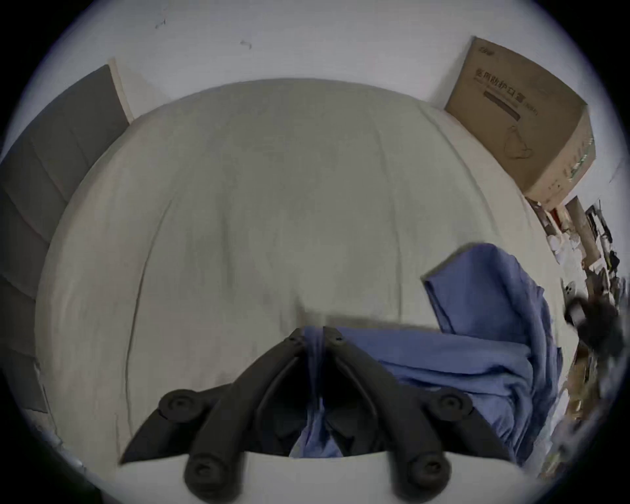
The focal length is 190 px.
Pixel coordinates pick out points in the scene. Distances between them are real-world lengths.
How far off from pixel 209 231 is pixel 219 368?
0.13 metres

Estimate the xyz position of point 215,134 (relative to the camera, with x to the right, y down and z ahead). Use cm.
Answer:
(-17.9, -21.3, 26.0)

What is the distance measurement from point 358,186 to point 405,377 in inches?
8.27

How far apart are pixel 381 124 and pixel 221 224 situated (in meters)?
0.37

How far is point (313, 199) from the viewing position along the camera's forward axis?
0.652 feet

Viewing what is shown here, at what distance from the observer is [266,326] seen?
138 millimetres

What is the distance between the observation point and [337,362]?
0.244 ft

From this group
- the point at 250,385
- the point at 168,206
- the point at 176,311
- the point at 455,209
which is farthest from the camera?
the point at 455,209

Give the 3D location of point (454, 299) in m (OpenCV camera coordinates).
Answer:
(0.147, 0.049, 0.157)

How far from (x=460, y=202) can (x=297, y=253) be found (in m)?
0.27

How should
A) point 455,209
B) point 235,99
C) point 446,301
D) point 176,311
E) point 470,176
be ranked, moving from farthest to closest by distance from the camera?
point 235,99
point 470,176
point 455,209
point 446,301
point 176,311

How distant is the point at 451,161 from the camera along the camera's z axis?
0.959 feet

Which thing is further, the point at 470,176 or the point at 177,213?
the point at 470,176

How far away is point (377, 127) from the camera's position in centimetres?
30.8

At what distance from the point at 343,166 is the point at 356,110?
25.0cm

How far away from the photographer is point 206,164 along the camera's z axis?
21.9 centimetres

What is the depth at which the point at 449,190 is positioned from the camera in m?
0.24

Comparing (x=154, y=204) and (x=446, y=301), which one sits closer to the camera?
(x=446, y=301)

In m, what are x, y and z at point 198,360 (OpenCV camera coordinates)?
(-0.096, 0.089, 0.117)

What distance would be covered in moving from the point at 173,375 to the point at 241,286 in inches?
4.19

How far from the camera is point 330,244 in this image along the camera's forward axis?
6.90 inches

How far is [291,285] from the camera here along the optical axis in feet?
0.51

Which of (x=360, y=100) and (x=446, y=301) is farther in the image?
(x=360, y=100)
